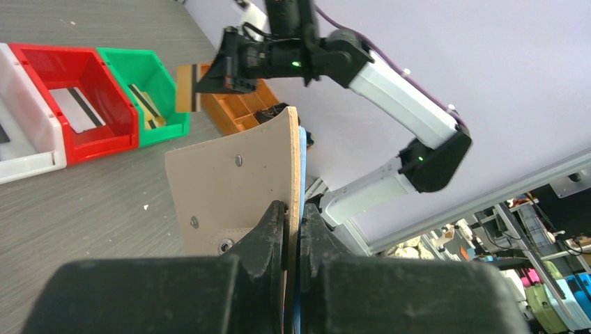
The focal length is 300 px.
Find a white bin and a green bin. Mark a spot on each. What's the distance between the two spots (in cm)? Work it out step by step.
White bin: at (33, 152), depth ≈ 43.7 cm
Green bin: at (136, 66), depth ≈ 60.3 cm
Gap across the image ≈ 19.4 cm
Depth gap = 60.3 - 43.7 = 16.6 cm
Straight-line distance = sqrt(gap across the image^2 + depth gap^2) = sqrt(19.4^2 + 16.6^2) = 25.5 cm
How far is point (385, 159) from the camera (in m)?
0.896
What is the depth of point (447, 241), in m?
1.394
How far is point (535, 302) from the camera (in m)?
3.870
